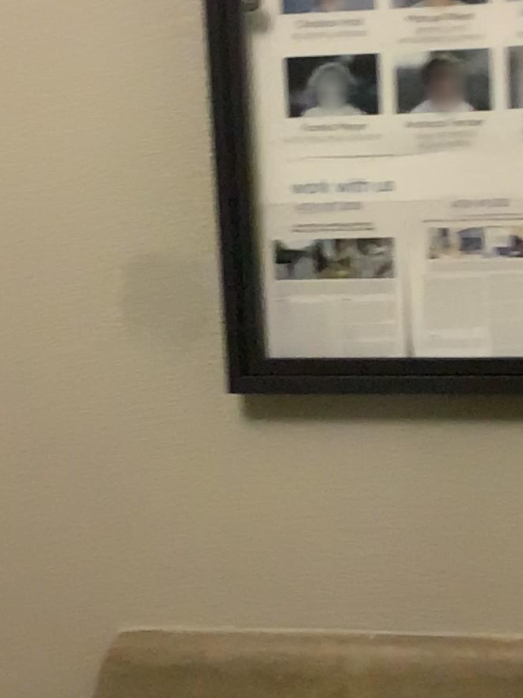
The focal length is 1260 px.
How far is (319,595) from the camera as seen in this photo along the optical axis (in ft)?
6.38

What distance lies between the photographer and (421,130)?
1736 mm

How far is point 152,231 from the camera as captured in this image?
6.15ft

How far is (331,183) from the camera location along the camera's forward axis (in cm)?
179

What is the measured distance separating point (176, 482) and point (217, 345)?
227mm

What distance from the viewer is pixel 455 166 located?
1.74 m

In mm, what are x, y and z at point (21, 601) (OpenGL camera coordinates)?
(-373, -390, -2078)

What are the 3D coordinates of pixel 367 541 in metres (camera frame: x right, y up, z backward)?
(0.16, -0.28, -1.91)

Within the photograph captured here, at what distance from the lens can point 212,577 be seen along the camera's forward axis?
6.51 ft

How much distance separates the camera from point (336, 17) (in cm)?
173

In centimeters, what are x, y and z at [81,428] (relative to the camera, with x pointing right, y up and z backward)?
(-27, -12, -198)

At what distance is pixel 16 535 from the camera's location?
2.05 meters

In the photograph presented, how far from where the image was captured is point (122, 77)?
6.01ft
